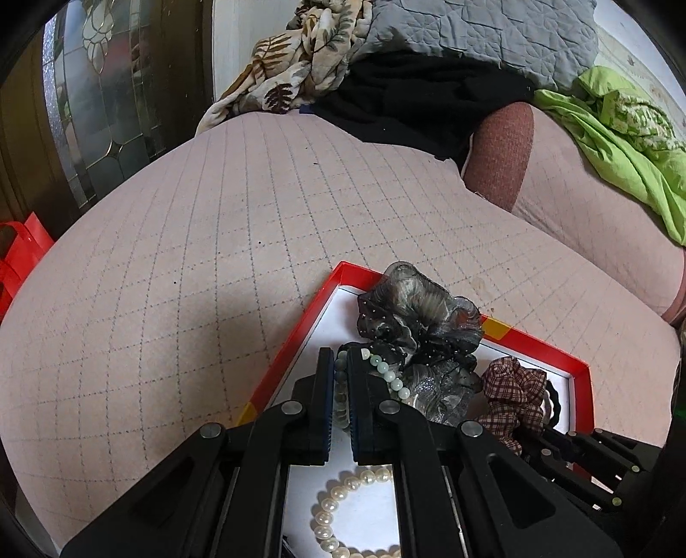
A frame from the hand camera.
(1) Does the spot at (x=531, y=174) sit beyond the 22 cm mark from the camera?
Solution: yes
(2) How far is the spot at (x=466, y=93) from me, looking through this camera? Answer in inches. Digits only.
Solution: 13.9
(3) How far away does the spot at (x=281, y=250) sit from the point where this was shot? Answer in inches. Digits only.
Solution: 9.6
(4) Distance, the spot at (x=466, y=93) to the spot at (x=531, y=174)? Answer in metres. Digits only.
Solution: 0.192
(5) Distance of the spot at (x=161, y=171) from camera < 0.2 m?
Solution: no
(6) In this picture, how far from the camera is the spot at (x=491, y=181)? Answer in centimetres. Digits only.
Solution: 39.6
